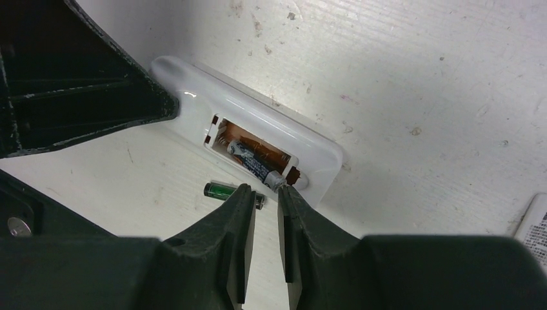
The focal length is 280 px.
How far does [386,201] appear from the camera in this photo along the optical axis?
0.173 m

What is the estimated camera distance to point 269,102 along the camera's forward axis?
174 millimetres

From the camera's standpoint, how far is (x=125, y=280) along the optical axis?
0.030 meters

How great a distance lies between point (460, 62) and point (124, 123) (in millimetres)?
175

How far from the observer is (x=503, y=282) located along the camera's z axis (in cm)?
3.1

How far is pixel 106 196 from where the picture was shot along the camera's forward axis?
0.791 ft

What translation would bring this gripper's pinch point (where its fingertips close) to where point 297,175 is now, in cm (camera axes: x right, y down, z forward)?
(1.8, -0.6, 1.1)

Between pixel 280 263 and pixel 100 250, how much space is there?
194 mm

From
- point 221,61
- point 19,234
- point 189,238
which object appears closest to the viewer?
point 189,238

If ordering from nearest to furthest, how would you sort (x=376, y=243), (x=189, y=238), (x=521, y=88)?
(x=376, y=243) < (x=189, y=238) < (x=521, y=88)

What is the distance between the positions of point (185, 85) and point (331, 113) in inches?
3.47

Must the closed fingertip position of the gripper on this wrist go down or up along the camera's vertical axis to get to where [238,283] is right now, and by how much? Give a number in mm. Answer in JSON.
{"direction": "down", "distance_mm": 25}

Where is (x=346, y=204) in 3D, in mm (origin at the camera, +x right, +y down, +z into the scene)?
(49, 32, 181)

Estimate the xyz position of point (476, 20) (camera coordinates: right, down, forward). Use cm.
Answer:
(9.8, -6.4, 13.3)

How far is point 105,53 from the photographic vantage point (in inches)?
4.96

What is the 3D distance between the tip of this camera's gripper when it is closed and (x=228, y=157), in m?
0.036

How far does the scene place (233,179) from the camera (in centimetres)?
20.0

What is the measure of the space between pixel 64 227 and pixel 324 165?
0.265 m

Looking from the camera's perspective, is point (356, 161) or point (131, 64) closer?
point (131, 64)

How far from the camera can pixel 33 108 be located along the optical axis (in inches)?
4.46

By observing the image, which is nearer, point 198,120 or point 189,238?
point 189,238

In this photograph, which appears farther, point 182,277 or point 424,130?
point 424,130

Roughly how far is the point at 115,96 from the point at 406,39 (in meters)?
0.150

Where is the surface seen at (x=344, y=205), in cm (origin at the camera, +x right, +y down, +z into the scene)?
(4.8, 3.3, 18.2)

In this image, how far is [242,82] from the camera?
175 mm

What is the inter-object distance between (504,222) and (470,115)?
6.7 centimetres

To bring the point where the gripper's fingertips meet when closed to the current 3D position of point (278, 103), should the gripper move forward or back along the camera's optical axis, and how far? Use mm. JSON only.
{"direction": "forward", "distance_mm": 23}
